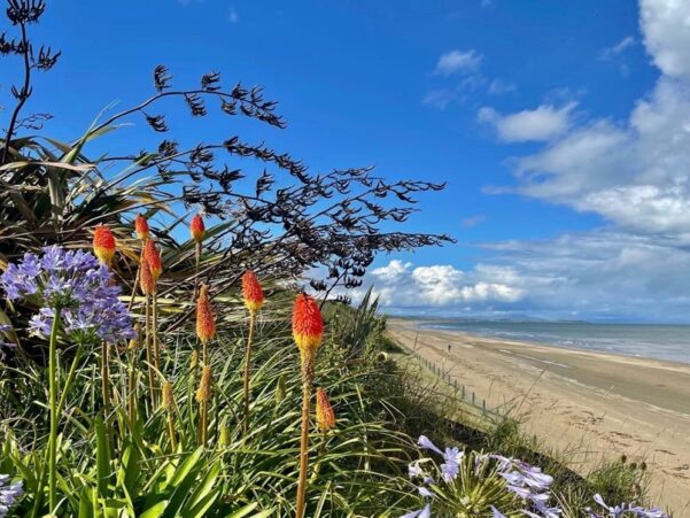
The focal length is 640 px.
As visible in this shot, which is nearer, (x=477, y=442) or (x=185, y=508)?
(x=185, y=508)

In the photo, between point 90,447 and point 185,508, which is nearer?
point 185,508

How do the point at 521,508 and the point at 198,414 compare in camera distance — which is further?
the point at 198,414

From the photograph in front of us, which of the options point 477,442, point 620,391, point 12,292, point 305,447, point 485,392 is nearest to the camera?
point 305,447

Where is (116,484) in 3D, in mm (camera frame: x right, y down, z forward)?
(-755, 744, 2088)

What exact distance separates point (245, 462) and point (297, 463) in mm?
237

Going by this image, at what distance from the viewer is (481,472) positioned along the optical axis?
2.08 meters

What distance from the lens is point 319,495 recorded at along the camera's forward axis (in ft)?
8.34

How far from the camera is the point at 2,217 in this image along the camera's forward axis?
5787 mm

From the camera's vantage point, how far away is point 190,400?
2.72 meters

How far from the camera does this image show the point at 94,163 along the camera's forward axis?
6075mm

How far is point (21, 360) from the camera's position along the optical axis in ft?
14.2

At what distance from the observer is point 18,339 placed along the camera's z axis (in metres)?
4.42

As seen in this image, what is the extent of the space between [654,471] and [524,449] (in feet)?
12.8

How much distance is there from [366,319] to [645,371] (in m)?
20.0

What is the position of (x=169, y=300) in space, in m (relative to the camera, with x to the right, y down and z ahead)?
(-1.37, 0.32, 4.95)

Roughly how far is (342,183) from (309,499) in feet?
9.73

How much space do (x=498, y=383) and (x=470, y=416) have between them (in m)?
9.34

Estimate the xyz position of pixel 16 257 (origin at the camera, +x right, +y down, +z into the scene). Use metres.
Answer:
(-2.61, -0.01, 4.99)

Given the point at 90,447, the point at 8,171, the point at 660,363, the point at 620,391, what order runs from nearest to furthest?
the point at 90,447, the point at 8,171, the point at 620,391, the point at 660,363

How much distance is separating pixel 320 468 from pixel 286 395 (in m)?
0.50

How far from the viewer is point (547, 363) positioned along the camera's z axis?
24.3 metres

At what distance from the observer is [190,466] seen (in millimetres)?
2030
